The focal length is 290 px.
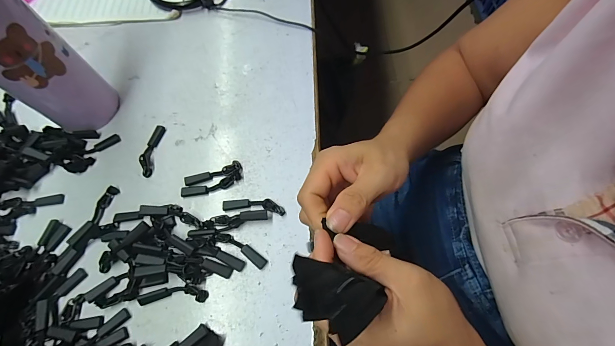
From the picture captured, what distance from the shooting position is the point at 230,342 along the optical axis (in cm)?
22.8

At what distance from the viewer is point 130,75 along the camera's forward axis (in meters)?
0.331

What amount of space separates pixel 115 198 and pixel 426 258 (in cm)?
32.5

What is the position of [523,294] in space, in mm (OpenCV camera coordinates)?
(141, 79, 190)

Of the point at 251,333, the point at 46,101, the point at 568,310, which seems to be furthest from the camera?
the point at 46,101

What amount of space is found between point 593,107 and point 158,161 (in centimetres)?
34.2

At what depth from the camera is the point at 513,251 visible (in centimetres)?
20.2

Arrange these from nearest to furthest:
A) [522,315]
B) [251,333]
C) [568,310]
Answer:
[568,310] → [522,315] → [251,333]

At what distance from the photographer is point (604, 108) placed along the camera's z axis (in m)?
0.176

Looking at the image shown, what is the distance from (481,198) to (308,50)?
237mm

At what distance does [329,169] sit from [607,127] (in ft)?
0.554

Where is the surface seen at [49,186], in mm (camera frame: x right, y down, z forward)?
(-249, 13, 282)

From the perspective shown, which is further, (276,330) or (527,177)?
(276,330)

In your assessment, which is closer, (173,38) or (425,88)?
(425,88)

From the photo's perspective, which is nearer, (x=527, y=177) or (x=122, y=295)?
(x=527, y=177)

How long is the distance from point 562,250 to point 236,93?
30.3 cm

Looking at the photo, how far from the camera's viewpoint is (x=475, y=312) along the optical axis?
0.282 m

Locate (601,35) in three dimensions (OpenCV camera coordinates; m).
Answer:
(0.170, -0.079, 0.169)

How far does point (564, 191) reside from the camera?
186mm

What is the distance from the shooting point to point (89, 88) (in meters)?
0.284

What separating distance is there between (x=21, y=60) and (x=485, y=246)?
0.378 metres

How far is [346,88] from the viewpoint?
126.6 centimetres

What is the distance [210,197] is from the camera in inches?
10.78
